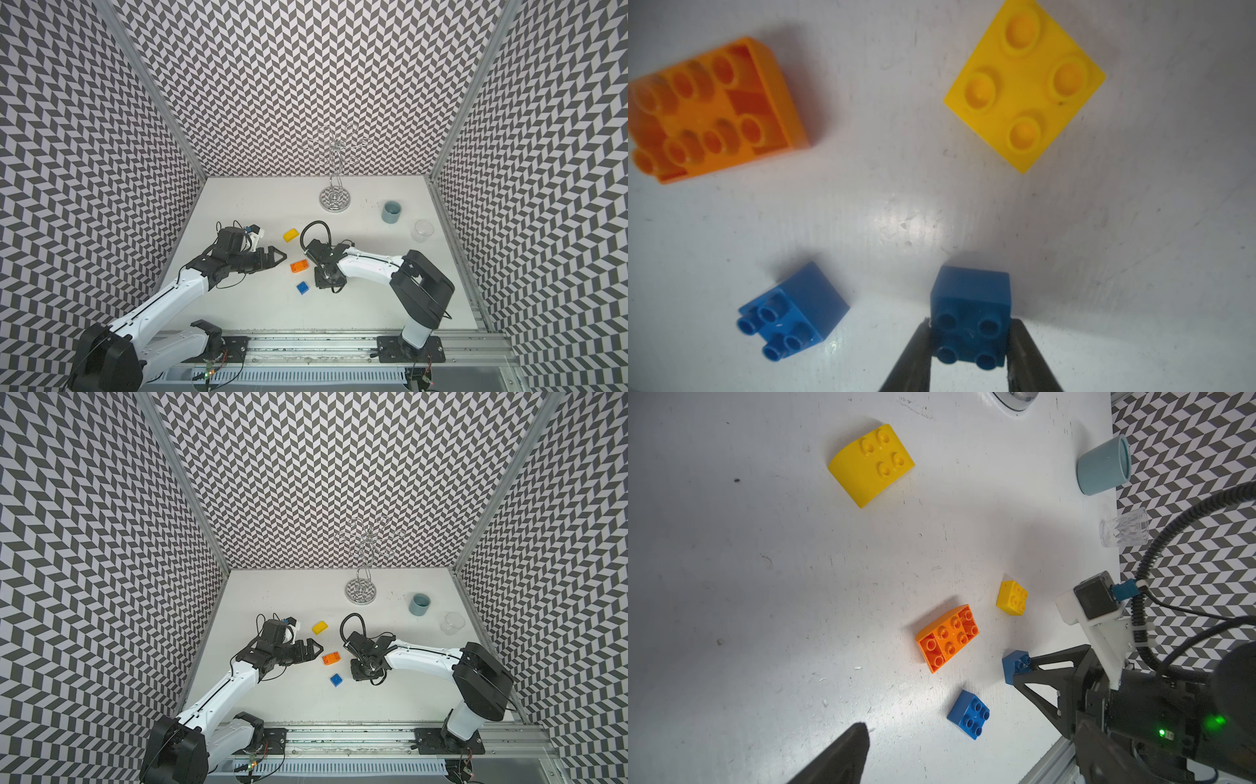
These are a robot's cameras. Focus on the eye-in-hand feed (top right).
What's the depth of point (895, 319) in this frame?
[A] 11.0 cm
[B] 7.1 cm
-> A
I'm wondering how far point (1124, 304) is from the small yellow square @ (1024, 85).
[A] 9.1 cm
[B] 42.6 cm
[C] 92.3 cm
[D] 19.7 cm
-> A
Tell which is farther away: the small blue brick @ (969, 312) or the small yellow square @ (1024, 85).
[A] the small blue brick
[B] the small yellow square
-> A
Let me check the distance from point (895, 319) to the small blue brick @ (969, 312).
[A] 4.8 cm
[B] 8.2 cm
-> A
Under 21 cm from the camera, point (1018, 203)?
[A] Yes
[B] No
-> A
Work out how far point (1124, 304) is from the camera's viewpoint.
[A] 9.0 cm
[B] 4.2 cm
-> A
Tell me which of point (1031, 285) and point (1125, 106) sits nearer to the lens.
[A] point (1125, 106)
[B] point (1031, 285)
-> A
